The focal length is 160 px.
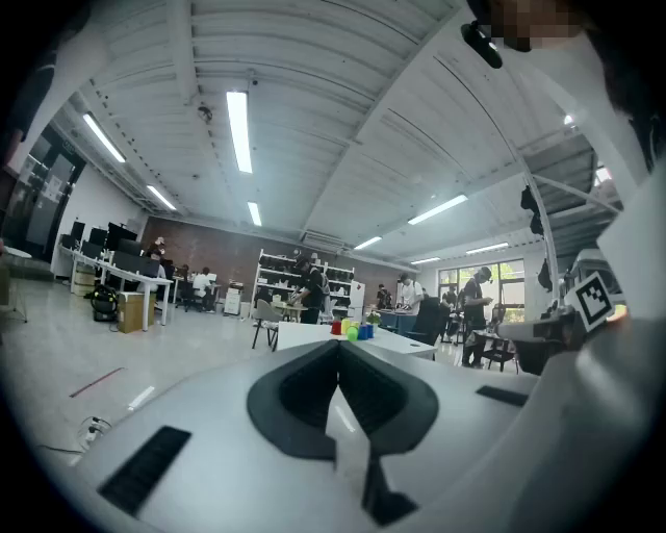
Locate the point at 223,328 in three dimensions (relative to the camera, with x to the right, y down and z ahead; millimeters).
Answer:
(-2218, 1252, 2615)

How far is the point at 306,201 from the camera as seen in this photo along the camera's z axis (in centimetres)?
327.6

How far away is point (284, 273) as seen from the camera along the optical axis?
14.491ft

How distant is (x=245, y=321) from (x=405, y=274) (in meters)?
3.927

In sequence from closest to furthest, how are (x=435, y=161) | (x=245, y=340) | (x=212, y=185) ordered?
(x=435, y=161) → (x=245, y=340) → (x=212, y=185)

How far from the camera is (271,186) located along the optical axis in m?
2.816

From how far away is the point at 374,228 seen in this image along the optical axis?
4238 millimetres

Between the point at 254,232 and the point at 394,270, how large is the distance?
4853 mm

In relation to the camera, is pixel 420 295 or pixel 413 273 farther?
pixel 413 273

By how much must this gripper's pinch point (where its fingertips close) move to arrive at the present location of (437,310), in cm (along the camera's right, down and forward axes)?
(111.9, 44.9, 141.8)

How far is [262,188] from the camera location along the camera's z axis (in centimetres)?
289.8

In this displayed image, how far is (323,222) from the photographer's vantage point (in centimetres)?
420.5

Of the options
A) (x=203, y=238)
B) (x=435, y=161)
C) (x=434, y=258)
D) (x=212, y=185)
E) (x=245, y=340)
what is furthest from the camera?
(x=434, y=258)

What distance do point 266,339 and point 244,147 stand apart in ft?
9.915

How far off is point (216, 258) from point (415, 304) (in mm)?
5322

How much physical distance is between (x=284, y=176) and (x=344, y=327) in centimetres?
269.0

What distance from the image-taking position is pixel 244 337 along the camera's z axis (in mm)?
2455

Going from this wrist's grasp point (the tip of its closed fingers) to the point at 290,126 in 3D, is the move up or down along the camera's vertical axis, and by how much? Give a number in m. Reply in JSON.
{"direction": "up", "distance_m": 1.788}

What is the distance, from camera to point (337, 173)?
2170 mm

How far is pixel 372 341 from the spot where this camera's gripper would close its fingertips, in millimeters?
807

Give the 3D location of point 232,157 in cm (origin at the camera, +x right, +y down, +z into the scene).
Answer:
(-168.2, -176.7, 201.4)

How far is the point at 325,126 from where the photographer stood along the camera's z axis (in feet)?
5.034

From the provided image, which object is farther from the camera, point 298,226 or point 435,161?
point 298,226

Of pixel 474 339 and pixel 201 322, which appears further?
pixel 201 322

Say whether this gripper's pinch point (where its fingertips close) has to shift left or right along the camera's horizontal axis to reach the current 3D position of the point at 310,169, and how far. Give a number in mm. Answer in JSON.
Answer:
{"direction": "left", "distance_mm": 411}

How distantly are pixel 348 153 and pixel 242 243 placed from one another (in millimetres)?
4109

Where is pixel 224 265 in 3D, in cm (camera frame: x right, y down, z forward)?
(-330.8, 1.9, 413.4)
